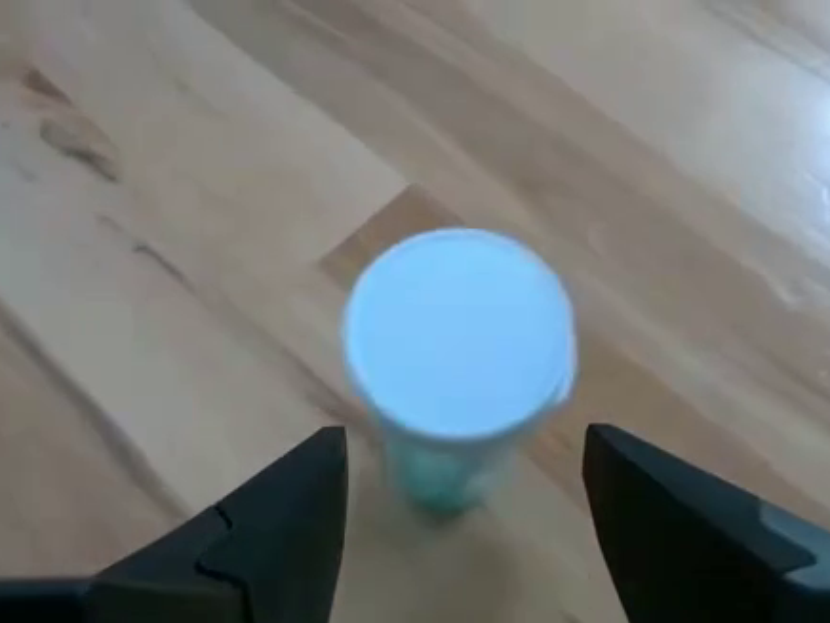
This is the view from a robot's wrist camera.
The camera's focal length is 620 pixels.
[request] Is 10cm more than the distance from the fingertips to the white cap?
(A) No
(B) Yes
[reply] (B) Yes
